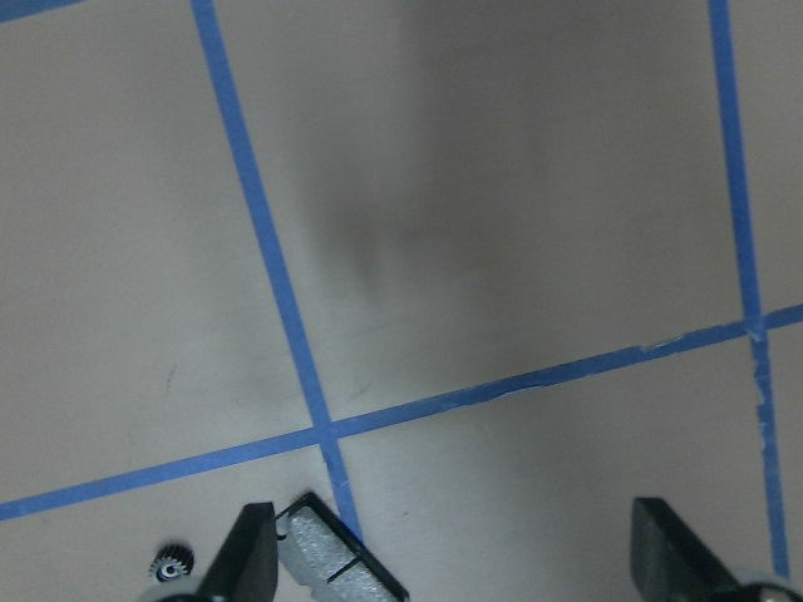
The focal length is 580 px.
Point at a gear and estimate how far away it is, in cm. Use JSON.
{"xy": [173, 561], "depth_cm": 32.2}
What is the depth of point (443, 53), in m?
0.28
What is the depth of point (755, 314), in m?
0.31
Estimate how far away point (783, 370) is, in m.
0.32
